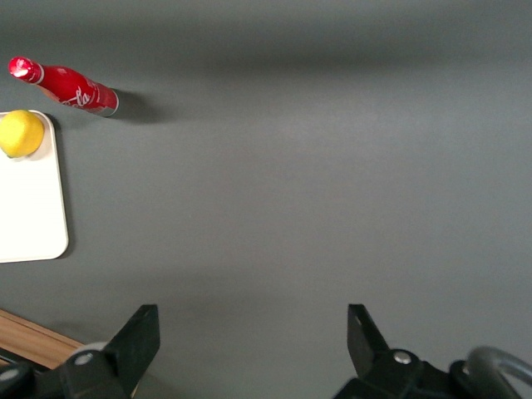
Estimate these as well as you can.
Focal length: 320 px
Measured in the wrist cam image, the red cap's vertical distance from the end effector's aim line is 18.1 cm up.
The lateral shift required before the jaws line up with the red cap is 29.2 cm left.
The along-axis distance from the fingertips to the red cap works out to 25.9 cm.
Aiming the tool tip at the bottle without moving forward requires 27.6 cm left and 17.5 cm up.
